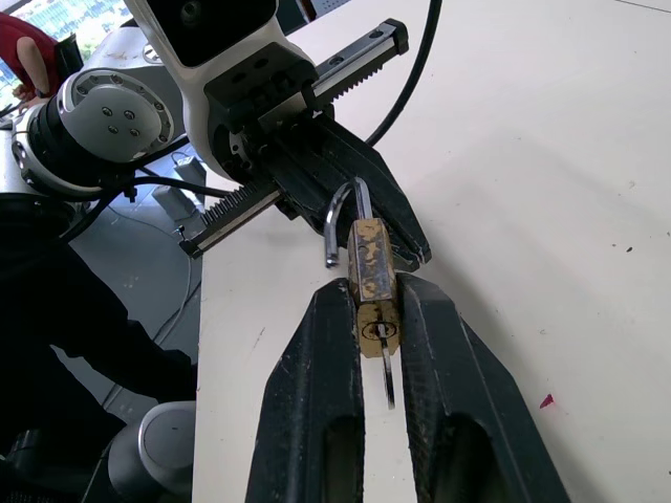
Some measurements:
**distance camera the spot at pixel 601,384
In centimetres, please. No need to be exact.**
16 centimetres.

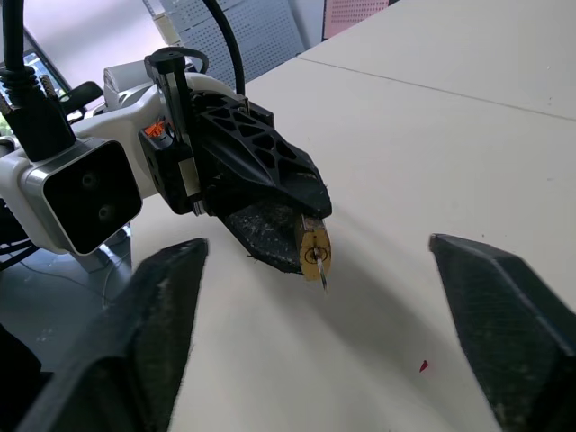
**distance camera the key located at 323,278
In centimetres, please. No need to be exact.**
12 centimetres.

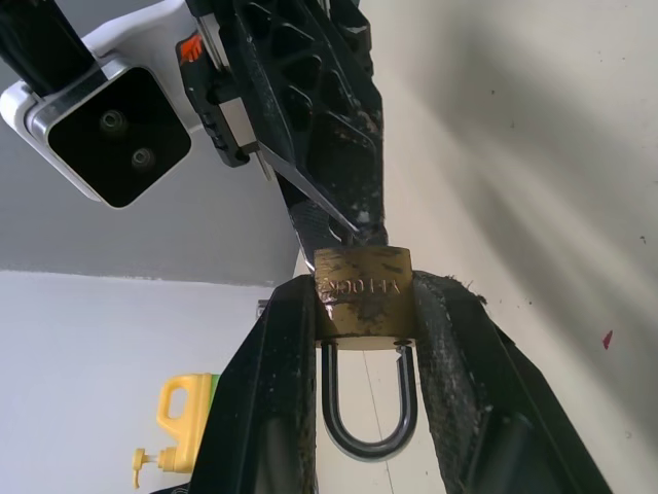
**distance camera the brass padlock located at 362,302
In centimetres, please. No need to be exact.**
9 centimetres.

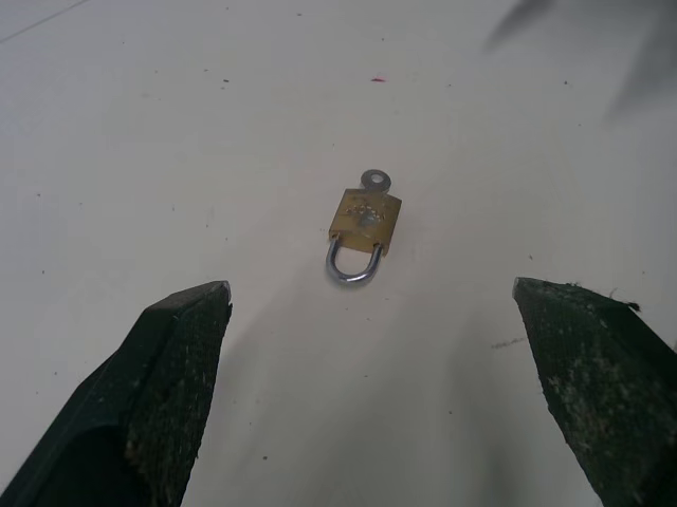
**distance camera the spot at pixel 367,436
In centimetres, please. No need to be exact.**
12 centimetres.

